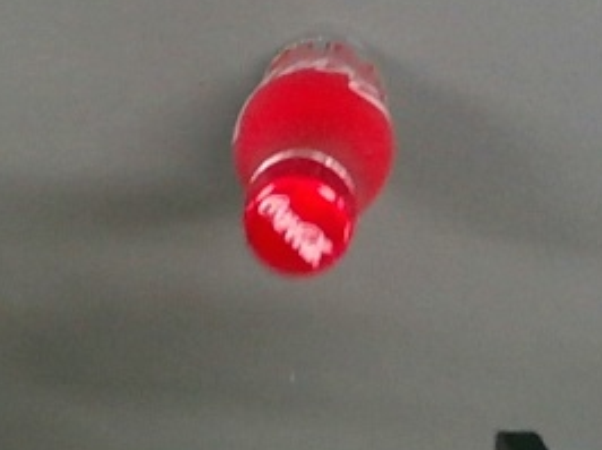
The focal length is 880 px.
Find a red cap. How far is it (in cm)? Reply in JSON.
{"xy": [299, 218], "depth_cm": 20.6}
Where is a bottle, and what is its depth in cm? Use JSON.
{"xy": [313, 127], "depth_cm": 24.1}
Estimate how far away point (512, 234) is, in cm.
39.8
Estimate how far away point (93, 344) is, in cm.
42.7
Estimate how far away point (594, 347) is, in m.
0.409
